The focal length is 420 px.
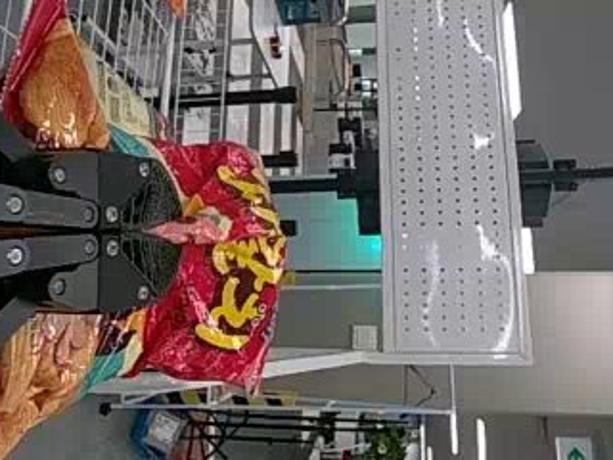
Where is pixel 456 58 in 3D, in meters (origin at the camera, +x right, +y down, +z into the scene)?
(0.228, -0.260, 0.618)

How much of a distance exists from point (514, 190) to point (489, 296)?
15.2 cm

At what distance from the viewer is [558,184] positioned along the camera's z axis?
56.24 inches

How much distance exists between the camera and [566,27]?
319.6cm

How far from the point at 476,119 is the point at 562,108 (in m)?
3.233

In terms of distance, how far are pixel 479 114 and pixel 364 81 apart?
8.097 meters

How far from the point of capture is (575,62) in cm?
303.4

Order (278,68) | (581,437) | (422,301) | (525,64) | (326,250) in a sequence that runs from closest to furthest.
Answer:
(422,301) → (278,68) → (326,250) → (581,437) → (525,64)

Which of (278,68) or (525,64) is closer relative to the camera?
(278,68)

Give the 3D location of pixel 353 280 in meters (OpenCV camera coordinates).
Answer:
(0.256, 0.275, 2.251)

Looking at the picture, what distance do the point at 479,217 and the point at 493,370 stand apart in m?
1.762

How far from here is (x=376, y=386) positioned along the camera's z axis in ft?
6.868

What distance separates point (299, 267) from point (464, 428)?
1.691 meters

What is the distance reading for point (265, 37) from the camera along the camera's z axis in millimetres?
1772

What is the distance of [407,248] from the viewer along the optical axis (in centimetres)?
57.0

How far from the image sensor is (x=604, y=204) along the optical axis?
8.421 feet

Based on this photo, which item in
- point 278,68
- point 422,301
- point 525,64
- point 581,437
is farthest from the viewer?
point 525,64

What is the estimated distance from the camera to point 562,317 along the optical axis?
2.005 meters

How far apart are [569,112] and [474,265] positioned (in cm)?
322.9

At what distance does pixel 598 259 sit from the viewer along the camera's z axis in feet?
8.499

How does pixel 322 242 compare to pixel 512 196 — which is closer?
pixel 512 196

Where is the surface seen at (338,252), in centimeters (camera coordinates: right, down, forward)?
(17.6, 12.1, 228.7)

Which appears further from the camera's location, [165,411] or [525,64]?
[525,64]
